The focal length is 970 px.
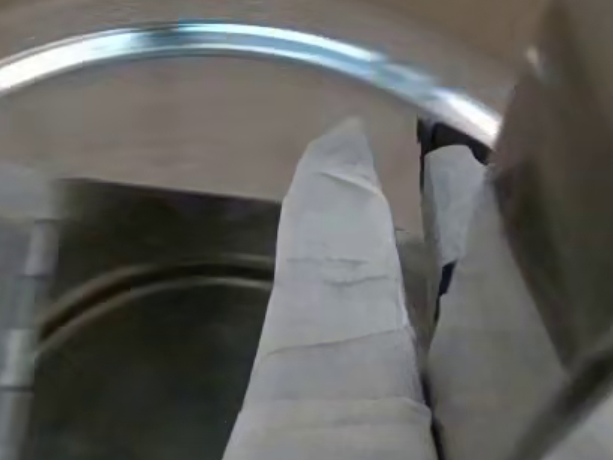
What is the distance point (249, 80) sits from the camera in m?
0.237

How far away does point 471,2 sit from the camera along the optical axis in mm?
249

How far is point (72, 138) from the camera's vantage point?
0.755 ft

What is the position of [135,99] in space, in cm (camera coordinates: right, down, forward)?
(-4.1, -3.2, 23.3)

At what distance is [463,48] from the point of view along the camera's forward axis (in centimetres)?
24.2

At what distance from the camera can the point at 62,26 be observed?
23.4 centimetres

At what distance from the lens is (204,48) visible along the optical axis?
0.775 ft

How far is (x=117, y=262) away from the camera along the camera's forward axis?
0.222m

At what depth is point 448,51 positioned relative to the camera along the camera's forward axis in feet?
0.790

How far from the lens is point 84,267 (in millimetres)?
221

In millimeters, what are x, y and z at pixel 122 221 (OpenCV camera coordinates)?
(-42, -2, 222)
